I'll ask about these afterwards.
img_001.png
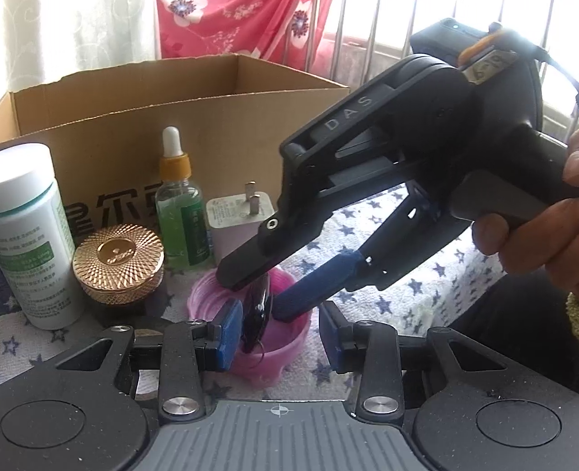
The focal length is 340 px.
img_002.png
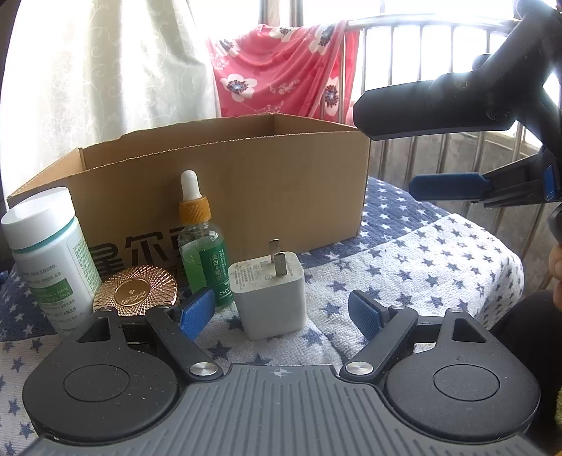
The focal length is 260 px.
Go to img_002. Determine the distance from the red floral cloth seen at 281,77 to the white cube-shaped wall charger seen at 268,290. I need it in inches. 52.0 inches.
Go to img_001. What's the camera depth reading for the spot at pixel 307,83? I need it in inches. 11.3 inches.
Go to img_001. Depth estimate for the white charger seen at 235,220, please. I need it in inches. 7.6 inches.
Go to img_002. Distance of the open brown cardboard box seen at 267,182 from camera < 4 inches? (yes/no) No.
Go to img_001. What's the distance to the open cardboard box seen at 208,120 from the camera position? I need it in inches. 7.9 inches.
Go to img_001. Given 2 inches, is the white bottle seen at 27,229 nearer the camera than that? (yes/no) No.
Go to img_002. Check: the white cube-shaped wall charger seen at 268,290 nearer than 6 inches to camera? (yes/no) Yes.
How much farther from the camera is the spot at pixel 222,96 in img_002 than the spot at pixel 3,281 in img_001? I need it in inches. 44.2 inches.
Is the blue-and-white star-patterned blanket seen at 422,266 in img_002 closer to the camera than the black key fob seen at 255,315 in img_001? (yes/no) No.
